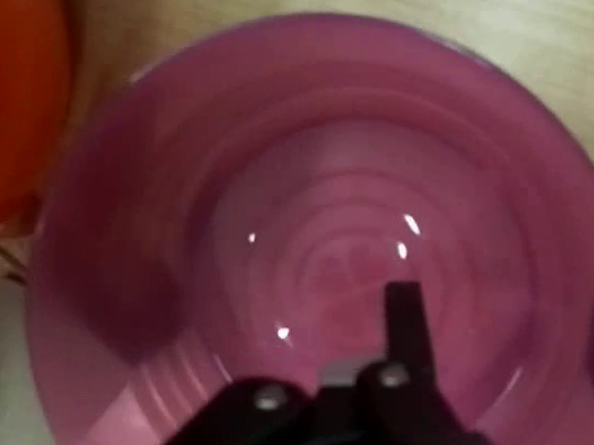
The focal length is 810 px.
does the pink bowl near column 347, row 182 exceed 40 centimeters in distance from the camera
no
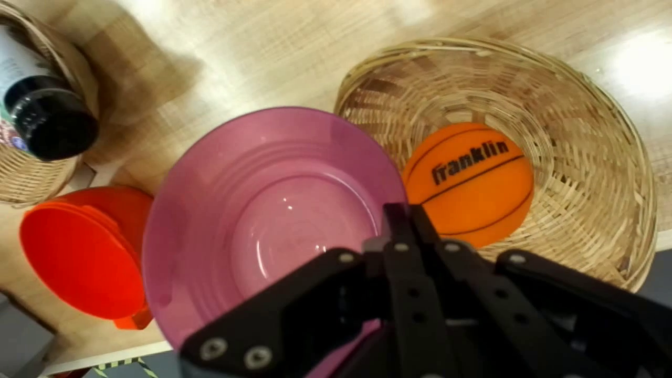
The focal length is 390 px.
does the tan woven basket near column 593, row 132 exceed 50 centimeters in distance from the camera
no
